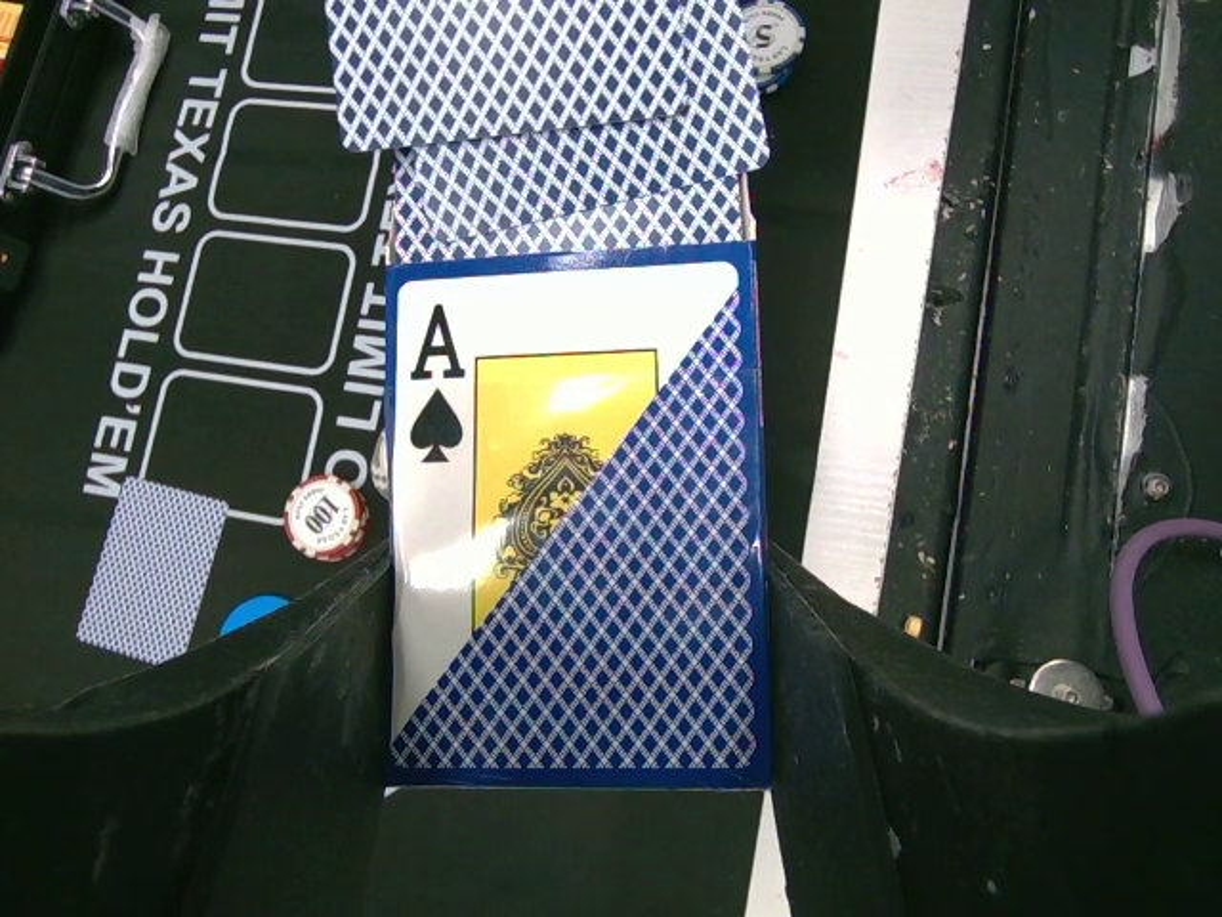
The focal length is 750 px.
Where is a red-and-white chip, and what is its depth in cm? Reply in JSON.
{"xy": [327, 518], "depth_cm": 36.4}
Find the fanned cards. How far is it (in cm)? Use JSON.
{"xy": [556, 98], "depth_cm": 13.1}
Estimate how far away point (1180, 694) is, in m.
0.312
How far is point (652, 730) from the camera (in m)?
0.121
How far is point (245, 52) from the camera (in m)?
0.420
